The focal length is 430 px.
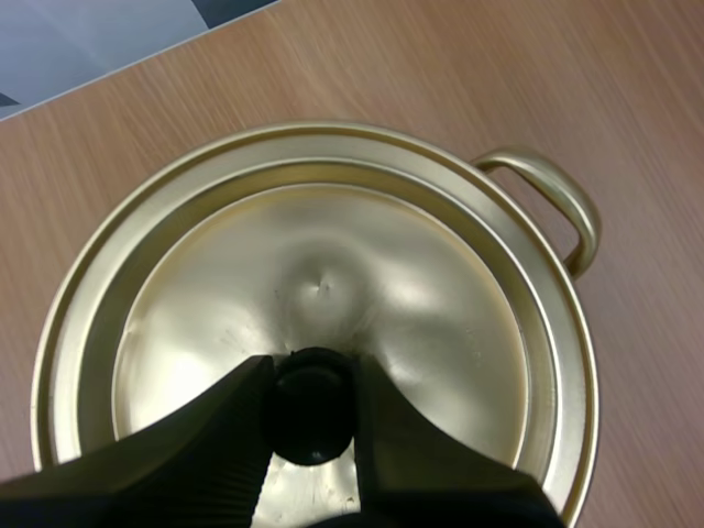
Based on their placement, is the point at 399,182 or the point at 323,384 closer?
the point at 323,384

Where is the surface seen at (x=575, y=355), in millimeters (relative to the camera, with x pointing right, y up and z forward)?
(65, -28, 129)

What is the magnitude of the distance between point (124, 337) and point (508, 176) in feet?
0.636

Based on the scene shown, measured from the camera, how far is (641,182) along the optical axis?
0.228m

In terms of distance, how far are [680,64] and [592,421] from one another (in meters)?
0.222

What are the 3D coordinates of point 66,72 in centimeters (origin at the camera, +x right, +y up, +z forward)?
(-19.0, 12.4, 27.4)

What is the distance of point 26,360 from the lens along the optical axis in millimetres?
218

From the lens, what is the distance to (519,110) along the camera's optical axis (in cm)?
23.4

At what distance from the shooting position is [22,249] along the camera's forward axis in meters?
0.226

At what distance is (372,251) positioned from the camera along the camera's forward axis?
14.2cm

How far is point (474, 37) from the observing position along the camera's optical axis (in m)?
0.239

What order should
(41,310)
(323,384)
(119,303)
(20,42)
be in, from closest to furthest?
(323,384)
(119,303)
(41,310)
(20,42)

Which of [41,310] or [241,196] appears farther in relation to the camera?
[41,310]

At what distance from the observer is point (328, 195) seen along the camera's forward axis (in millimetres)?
142

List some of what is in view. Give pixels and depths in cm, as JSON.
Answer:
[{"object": "pot", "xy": [550, 198], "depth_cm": 13.3}, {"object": "black knob", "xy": [314, 409], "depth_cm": 11.3}]

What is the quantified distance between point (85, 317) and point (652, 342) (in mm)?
251

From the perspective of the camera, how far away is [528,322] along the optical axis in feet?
0.444

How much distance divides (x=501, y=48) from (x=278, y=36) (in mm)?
125
